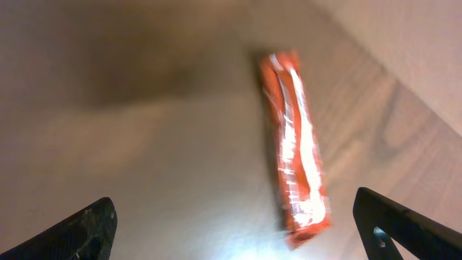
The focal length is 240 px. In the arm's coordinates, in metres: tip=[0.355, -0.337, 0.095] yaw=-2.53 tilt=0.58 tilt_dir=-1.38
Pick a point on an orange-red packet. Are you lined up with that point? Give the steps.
Orange-red packet: at (296, 152)
Going straight down, the gripper lands at: (195, 180)
Error right in the image ~ 0.090 m
Error up in the image ~ 0.024 m
Image right, in the arm's axes = (cos(yaw), sin(yaw)) = (cos(-2.53), sin(-2.53)) = (-0.819, -0.574)
Image up, in the arm's axes = (-sin(yaw), cos(yaw)) = (0.574, -0.819)
Move = error right * image right + error up * image up = 0.090 * (-0.819, -0.574) + 0.024 * (0.574, -0.819) = (-0.060, -0.071) m
Goal = tip + move = (0.355, -0.337) + (-0.060, -0.071) = (0.295, -0.408) m
Length of the move = sqrt((-0.060)**2 + (-0.071)**2) = 0.093 m
Lined up (within 0.02 m)? 0.093 >= 0.02, so no
